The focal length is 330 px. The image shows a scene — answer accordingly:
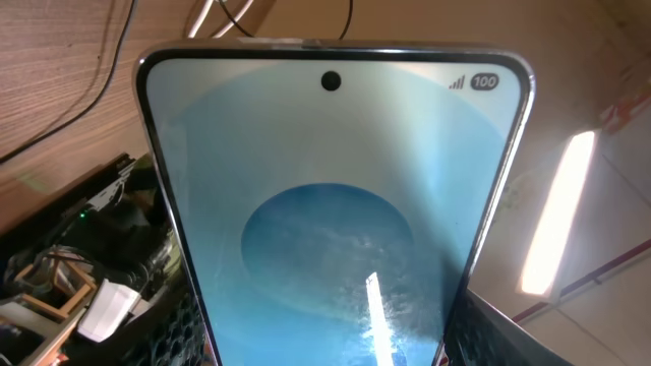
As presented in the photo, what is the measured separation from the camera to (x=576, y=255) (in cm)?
250.7

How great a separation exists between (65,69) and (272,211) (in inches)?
12.69

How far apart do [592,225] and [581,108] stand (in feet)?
7.30

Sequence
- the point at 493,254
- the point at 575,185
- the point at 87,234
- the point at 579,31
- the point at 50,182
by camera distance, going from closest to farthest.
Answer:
1. the point at 50,182
2. the point at 87,234
3. the point at 579,31
4. the point at 575,185
5. the point at 493,254

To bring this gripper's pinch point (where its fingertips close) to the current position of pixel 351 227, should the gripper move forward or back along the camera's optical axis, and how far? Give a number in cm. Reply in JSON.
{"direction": "back", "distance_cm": 2.3}

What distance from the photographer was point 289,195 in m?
0.07

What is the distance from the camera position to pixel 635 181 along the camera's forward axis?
2393mm

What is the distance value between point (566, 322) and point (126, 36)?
3146 millimetres

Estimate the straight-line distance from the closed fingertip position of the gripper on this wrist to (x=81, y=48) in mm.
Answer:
324

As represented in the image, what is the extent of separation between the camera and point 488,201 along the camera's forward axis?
68 mm

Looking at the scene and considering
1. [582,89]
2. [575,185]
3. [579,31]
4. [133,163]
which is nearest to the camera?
[133,163]

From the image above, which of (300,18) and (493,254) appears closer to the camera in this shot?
(300,18)

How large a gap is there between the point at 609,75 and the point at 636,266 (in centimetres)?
229.8

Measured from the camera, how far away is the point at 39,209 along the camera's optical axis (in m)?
0.41

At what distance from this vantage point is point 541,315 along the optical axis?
2541mm

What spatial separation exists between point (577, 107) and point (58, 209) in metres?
1.08

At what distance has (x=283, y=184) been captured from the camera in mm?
67

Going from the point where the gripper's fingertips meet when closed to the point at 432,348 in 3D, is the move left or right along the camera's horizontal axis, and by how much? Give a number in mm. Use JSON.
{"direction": "right", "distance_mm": 31}

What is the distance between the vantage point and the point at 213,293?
82mm

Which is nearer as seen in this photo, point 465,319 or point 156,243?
point 465,319

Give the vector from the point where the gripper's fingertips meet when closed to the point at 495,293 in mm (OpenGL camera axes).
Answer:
(1461, -906, -2722)

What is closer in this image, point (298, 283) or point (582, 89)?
point (298, 283)

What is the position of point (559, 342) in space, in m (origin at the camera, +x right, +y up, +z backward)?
(1.751, -1.183, -2.440)

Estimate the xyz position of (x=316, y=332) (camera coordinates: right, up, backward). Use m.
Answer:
(-0.003, -0.040, -0.089)

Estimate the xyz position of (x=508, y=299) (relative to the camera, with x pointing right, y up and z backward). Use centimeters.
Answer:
(153.1, -97.0, -275.2)

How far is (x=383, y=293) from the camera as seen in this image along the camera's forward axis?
81 millimetres

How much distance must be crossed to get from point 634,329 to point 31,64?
323.8 centimetres
